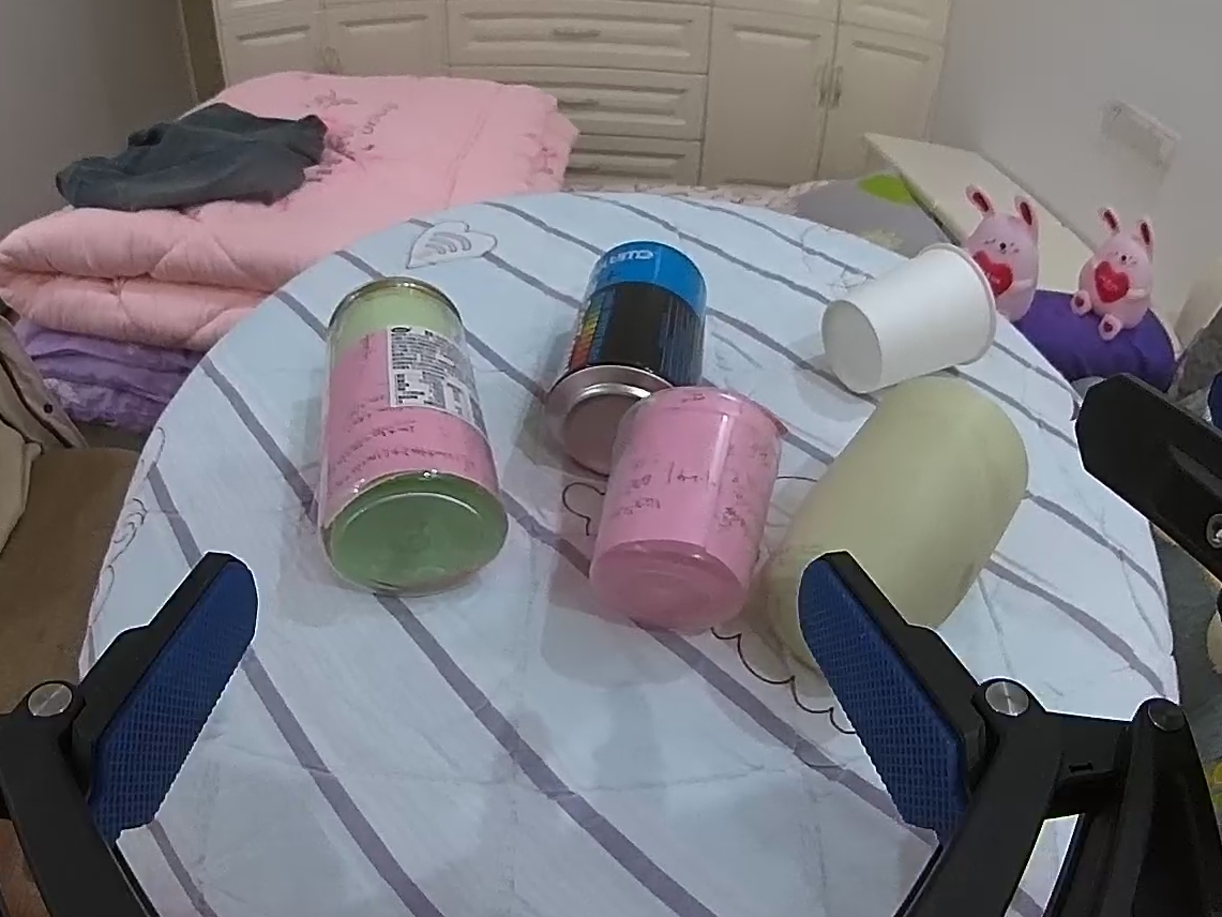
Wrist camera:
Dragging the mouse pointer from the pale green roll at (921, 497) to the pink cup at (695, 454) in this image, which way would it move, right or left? left
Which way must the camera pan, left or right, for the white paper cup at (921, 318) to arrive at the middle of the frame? right
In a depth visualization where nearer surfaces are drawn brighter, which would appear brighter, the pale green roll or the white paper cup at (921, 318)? the pale green roll
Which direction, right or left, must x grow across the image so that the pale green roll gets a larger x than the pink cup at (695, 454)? right
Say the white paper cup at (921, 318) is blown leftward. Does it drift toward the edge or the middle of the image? the middle
